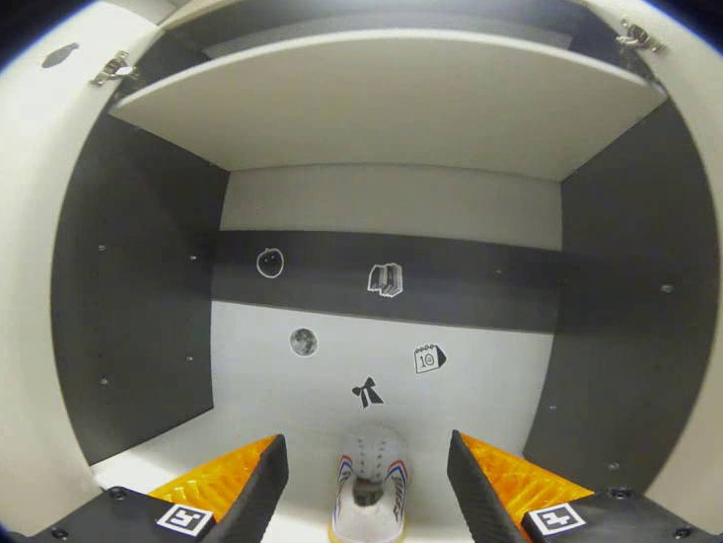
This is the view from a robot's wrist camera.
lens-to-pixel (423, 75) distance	20 centimeters
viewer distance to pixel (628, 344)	18 centimeters
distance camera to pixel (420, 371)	38 centimeters
